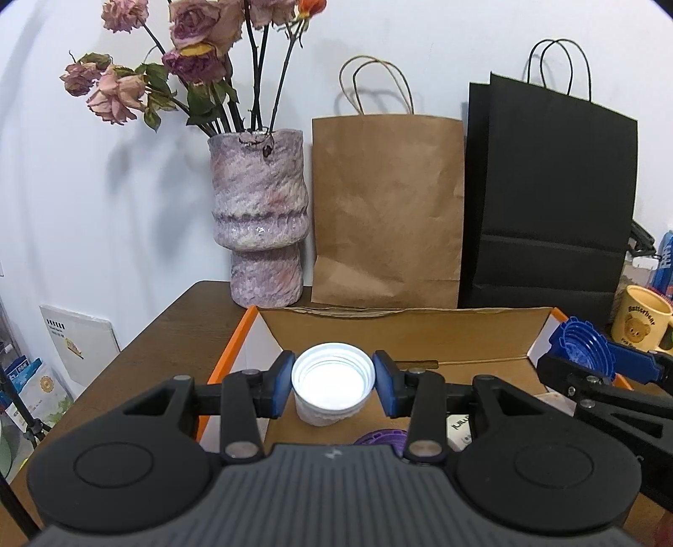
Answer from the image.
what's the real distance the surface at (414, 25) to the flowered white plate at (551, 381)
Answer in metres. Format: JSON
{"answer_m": null}
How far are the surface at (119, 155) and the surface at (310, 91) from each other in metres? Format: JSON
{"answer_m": 0.395}
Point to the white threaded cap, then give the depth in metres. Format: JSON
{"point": [332, 389], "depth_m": 0.132}
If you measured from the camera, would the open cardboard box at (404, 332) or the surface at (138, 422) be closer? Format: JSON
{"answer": "surface at (138, 422)"}
